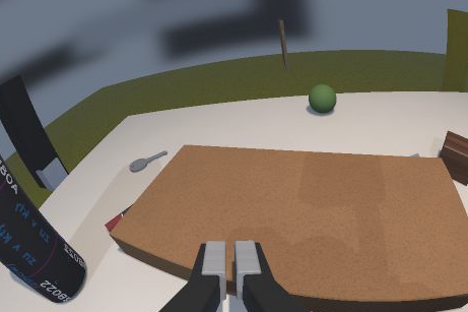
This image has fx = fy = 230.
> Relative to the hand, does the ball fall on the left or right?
right
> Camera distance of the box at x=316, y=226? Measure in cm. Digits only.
12.0
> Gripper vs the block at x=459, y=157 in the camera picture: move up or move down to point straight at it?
up
